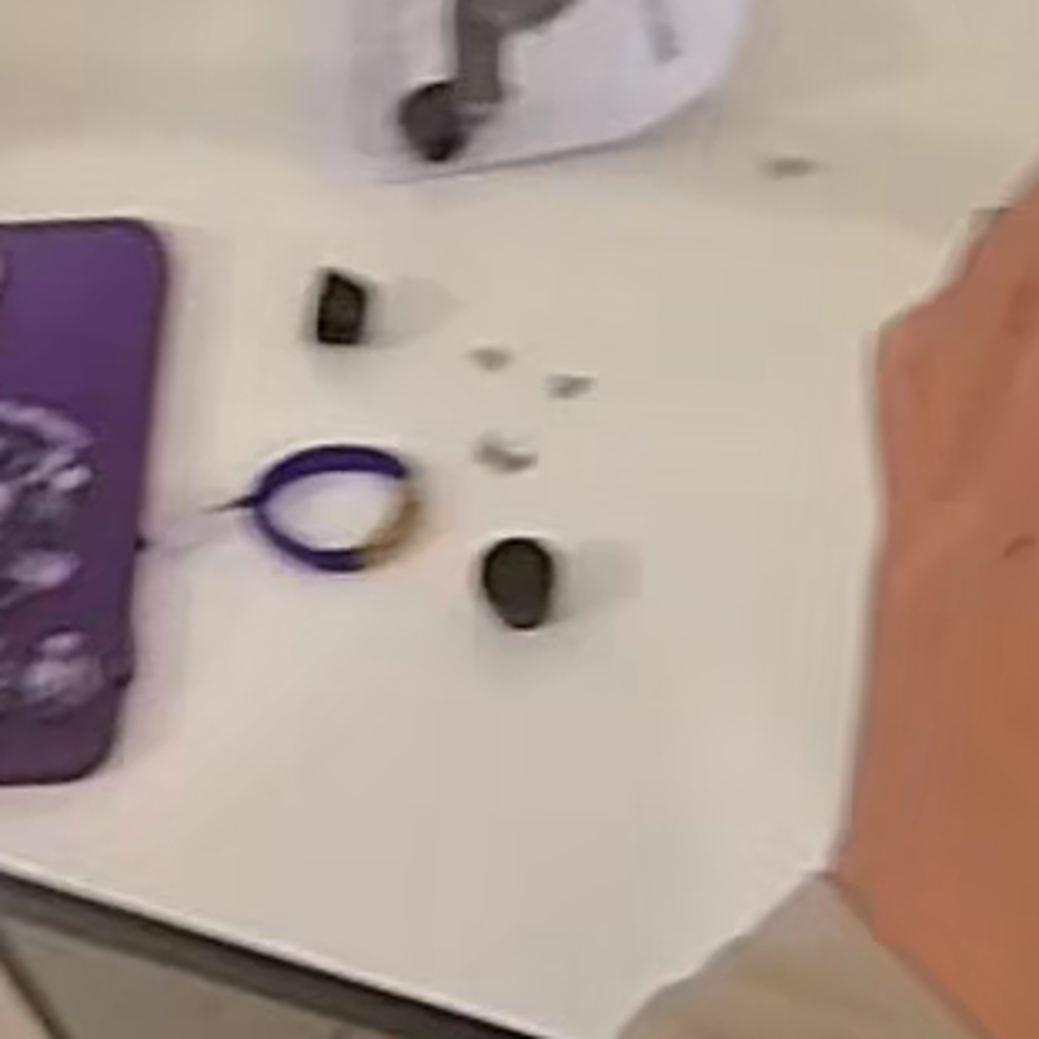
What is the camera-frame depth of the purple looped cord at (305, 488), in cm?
49.3
